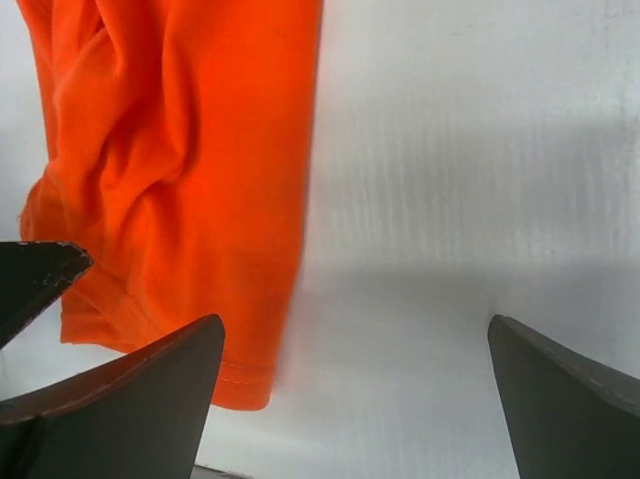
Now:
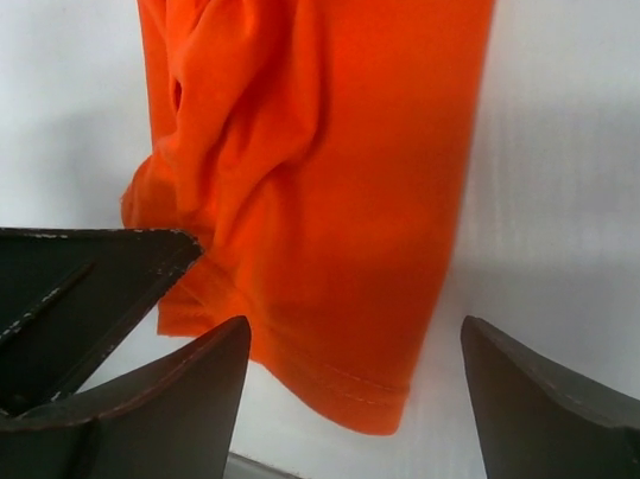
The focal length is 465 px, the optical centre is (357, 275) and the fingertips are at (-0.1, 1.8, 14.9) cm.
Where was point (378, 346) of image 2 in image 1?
[245, 334]
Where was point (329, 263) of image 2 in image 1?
[206, 268]
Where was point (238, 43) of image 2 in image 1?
[109, 81]
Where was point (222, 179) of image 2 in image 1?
[105, 197]
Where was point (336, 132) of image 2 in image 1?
[205, 155]
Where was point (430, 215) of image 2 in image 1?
[282, 224]
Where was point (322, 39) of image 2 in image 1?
[186, 77]
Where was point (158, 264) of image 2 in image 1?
[44, 275]
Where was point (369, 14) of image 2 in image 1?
[226, 57]
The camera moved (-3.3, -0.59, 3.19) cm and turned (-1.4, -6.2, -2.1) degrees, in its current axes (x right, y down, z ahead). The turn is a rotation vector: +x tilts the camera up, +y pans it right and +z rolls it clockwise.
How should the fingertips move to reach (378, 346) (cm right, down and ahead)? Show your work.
Same point in image 1: (245, 334)
Lens distortion: small
Corrected for the turn = (245, 334) rotated by (1.4, 6.2, 2.1) degrees = (295, 318)
Parallax in x = 295 - 378 = -83 px
Pixels from centre = 295 - 357 = -62 px
Depth = (focal length * move right - pixels from centre * move ahead) / parallax = (465 * (-3.3) - (-62) * 3.19) / (-83) = (-1534.5 - (-197.78)) / (-83) = -1336.72 / (-83) = 16.1 cm
Right of the camera = (x - centre x) * depth / focal length = (378 - 357) * 16.1 / 465 = 0.7 cm
Down from the camera = (y - centre y) * depth / focal length = (346 - 275) * 16.1 / 465 = 2.5 cm
Offset = (right, down, depth) - fingertips = (0.7, 2.5, 16.1) - (-0.1, 1.8, 14.9) = (0.8, 0.7, 1.2) cm
Would the fingertips close on that exact spot? maybe
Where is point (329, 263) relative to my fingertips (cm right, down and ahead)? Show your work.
Same point in image 1: (206, 268)
Lens distortion: small
Corrected for the turn = (206, 268) rotated by (1.4, 6.2, 2.1) degrees = (260, 253)
Parallax in x = 260 - 329 = -69 px
Pixels from centre = 260 - 357 = -97 px
Depth = (focal length * move right - pixels from centre * move ahead) / parallax = (465 * (-3.3) - (-97) * 3.19) / (-69) = (-1534.5 - (-309.43)) / (-69) = -1225.07 / (-69) = 17.8 cm
Right of the camera = (x - centre x) * depth / focal length = (329 - 357) * 17.8 / 465 = -1.1 cm
Down from the camera = (y - centre y) * depth / focal length = (263 - 275) * 17.8 / 465 = -0.5 cm
Offset = (right, down, depth) - fingertips = (-1.1, -0.5, 17.8) - (-0.1, 1.8, 14.9) = (-1.0, -2.3, 2.9) cm
Would the fingertips close on that exact spot? no
